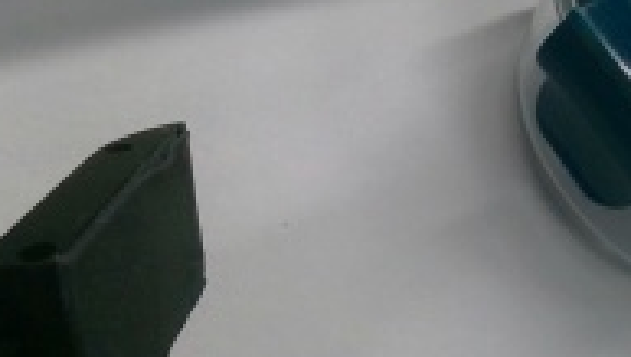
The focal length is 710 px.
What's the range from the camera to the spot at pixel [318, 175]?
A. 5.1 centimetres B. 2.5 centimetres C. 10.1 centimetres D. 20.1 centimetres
D
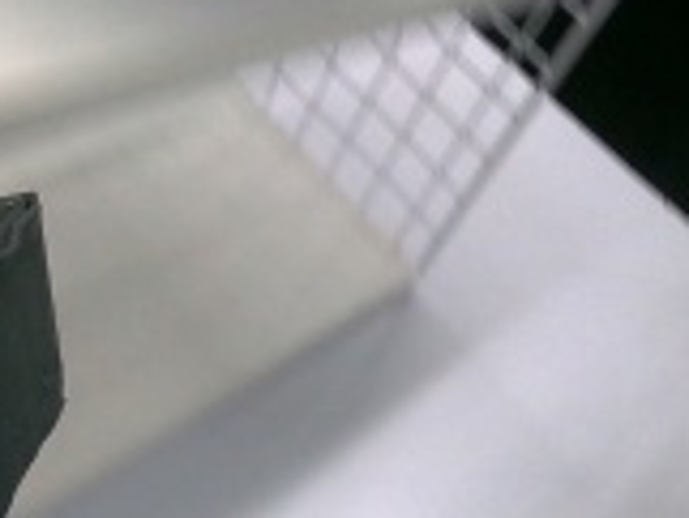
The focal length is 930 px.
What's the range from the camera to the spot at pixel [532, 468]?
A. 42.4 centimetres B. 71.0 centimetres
A
